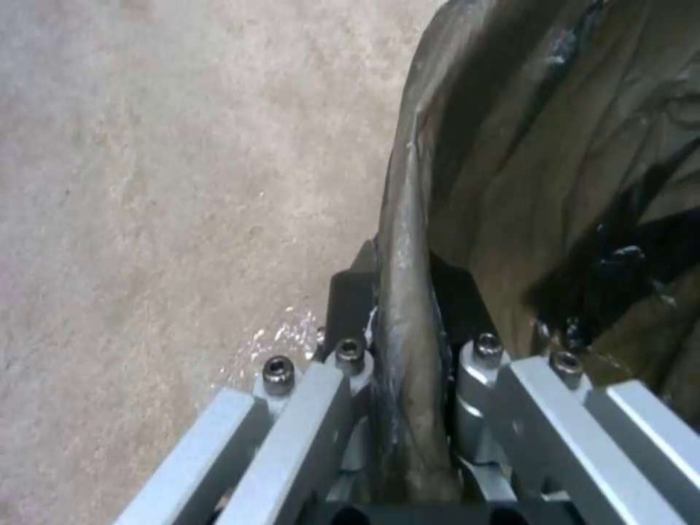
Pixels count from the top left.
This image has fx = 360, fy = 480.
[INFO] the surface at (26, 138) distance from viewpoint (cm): 39
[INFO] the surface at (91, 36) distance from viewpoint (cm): 45
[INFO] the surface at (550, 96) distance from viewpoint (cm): 17
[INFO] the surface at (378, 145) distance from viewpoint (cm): 42
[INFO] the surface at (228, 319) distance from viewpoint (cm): 32
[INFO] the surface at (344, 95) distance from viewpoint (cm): 45
